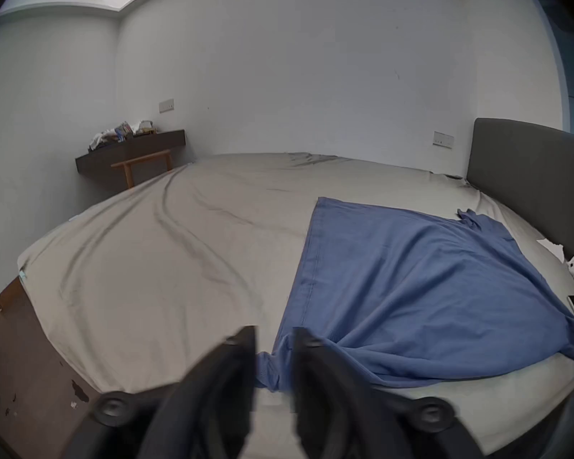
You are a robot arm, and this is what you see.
### Let me know the depth of the spot at pixel (318, 143).
Maybe 1.34 meters.

### Give the 3D distance separating the spot at pixel (381, 159) and the spot at pixel (272, 78).
It's about 0.95 meters.

### Tell me how far into the scene the spot at pixel (272, 78) sits, measured from the camera.
Depth: 1.18 meters.

### Find the distance between the spot at pixel (413, 150) and the spot at pixel (176, 85).
Estimated: 1.92 meters.

### So how far is the spot at pixel (147, 138) from the spot at pixel (318, 143)?
1.22 meters

